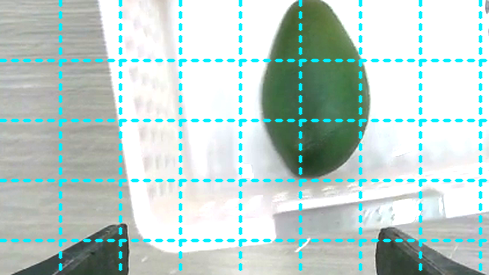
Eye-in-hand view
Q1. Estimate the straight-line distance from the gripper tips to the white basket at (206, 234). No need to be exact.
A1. 70 mm

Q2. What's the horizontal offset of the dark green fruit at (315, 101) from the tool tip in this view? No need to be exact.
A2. right 32 mm

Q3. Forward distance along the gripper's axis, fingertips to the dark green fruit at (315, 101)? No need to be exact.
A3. 96 mm

